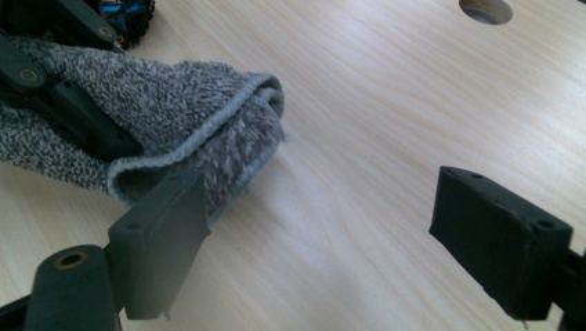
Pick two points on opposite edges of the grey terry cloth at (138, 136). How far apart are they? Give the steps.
Actual size ~ 6.1 cm
Opposite edges: (127, 206), (150, 62)
Apparent size = sqrt((150 - 127)**2 + (206 - 62)**2) = 146 px
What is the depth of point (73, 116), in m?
0.12
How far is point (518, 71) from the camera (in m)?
0.24
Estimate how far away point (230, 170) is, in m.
0.12
